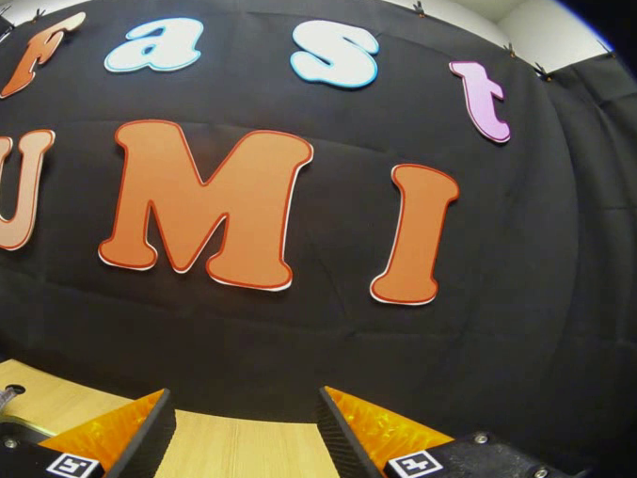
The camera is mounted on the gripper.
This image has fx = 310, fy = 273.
Along the viewing direction, how far away is point <429, 367>? I need it in centimetres. Around 57.1 cm.
Would you say point <413, 220> or point <193, 247> is farther from the camera? Point <413, 220>.
What distance is point <78, 167> from the camera at? I need it in centimetres. Around 40.2 cm.
Along the viewing direction, how far away is point <483, 213>? I need it in centimetres. Around 56.4 cm.
